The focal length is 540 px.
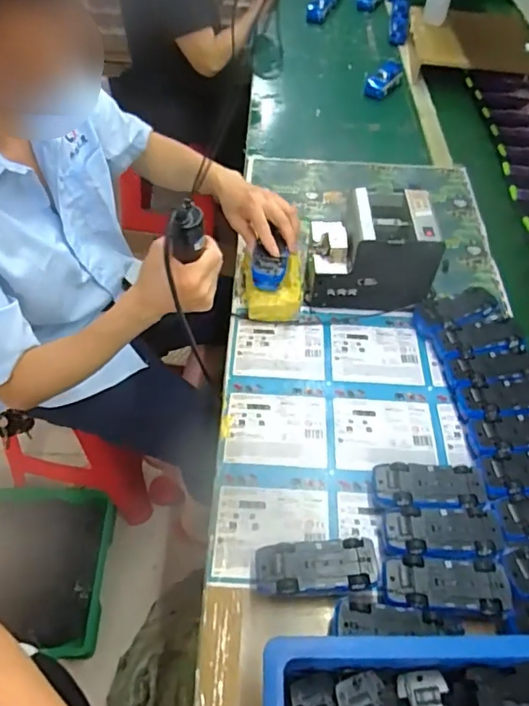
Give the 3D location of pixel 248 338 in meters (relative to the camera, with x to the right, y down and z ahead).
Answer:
(-0.025, -0.021, 0.810)

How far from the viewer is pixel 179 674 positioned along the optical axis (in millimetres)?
939

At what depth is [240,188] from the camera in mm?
813

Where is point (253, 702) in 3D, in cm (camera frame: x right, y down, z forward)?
(-1.1, 34.2, 52.4)

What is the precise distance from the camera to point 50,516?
4.348 feet

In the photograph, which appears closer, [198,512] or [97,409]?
[97,409]

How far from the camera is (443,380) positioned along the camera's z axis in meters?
0.779

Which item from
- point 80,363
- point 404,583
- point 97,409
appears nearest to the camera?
point 404,583

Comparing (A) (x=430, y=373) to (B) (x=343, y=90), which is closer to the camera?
(A) (x=430, y=373)

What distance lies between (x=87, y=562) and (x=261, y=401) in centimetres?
77.2

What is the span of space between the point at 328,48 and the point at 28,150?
1.083 metres

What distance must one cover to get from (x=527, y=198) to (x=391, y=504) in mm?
714

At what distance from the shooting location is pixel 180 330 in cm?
110.0

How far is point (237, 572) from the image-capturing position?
0.599m

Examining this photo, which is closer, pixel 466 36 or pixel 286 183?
pixel 286 183

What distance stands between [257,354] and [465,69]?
3.271 ft

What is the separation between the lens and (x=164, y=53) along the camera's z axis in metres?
1.642

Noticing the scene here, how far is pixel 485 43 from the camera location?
4.418 ft

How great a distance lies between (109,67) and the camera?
1.711 metres

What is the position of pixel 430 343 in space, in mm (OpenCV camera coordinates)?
(251, -14, 807)

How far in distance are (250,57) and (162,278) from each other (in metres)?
1.072

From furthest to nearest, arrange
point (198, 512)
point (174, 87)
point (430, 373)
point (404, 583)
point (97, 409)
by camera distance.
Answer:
point (174, 87) > point (198, 512) > point (97, 409) > point (430, 373) > point (404, 583)

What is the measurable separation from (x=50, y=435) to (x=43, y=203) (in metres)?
0.825
